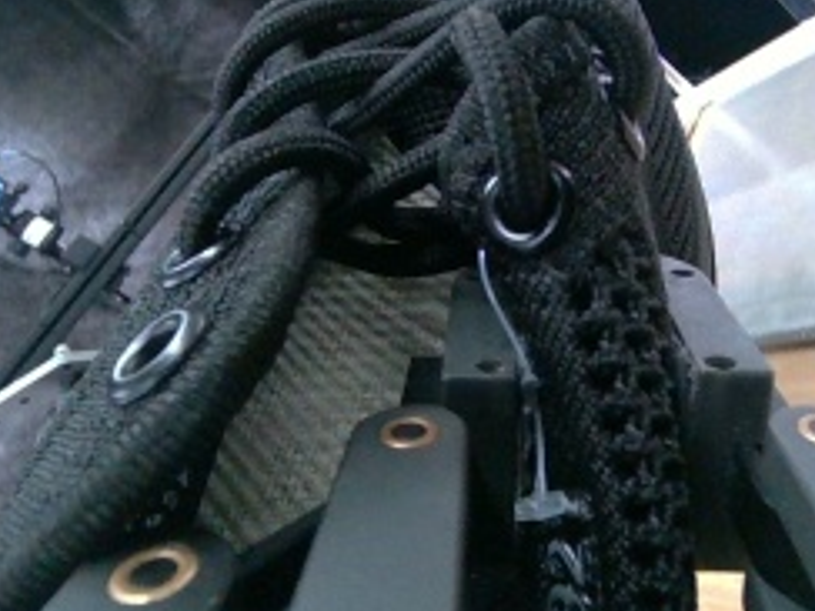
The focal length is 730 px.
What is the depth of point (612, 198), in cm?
8.8
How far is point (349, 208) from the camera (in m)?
0.096
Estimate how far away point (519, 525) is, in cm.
7.9
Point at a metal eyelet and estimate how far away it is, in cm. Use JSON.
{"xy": [165, 342], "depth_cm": 7.9}
